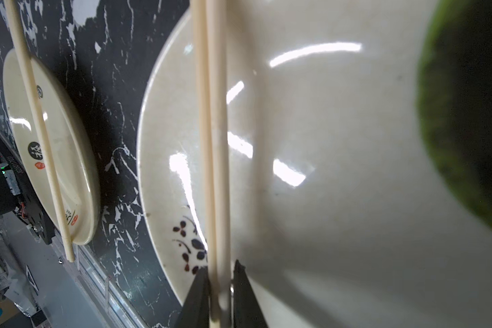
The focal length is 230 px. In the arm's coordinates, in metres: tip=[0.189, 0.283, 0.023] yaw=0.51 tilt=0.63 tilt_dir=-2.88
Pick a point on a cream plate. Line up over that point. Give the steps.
Cream plate: at (345, 128)
Spot straight below the gripper: (223, 280)
Gap right in the image ≈ 0.035 m
Gap up in the image ≈ 0.065 m
Image right, in the arm's axes = (cos(yaw), sin(yaw)) = (cos(0.51), sin(0.51)) = (0.873, 0.488)
Image up, in the arm's axes = (-sin(yaw), cos(yaw)) = (-0.488, 0.873)
Move = gap right × image right + gap up × image up = 0.035 × (0.873, 0.488) + 0.065 × (-0.488, 0.873) = (-0.001, 0.074) m
Target = tip + move = (0.189, 0.283) + (-0.001, 0.074) = (0.188, 0.357) m
Distance to move = √((-0.001)² + 0.074²) = 0.074 m
Already lined up (within 0.02 m)? 0.074 ≥ 0.02, so no
